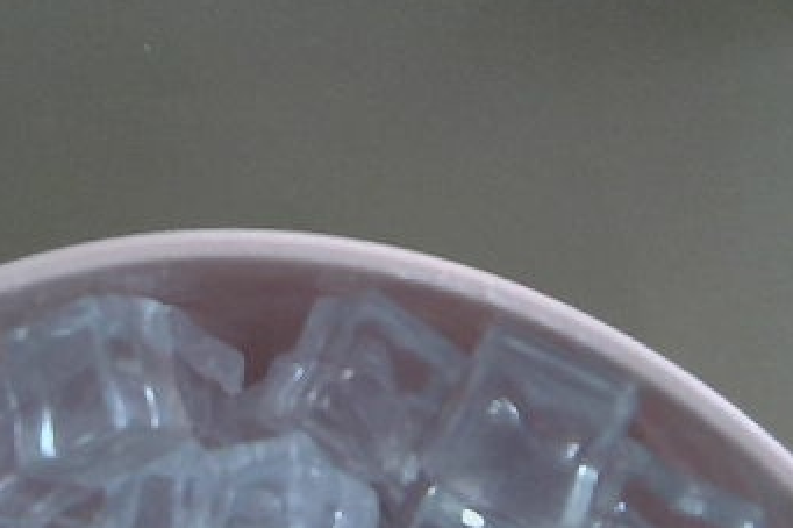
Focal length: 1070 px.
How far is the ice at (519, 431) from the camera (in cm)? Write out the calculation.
Real size ≈ 2.3 cm
Edge pixels: (457, 400), (598, 472)
Size in the image = √((598 - 457)² + (472 - 400)²) = 158 px
Depth = focal length · real size / size in the image = 1070 · 2.3 / 158 = 15.6 cm
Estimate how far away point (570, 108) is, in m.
0.228
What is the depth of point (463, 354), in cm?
15.0
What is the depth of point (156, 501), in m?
0.172
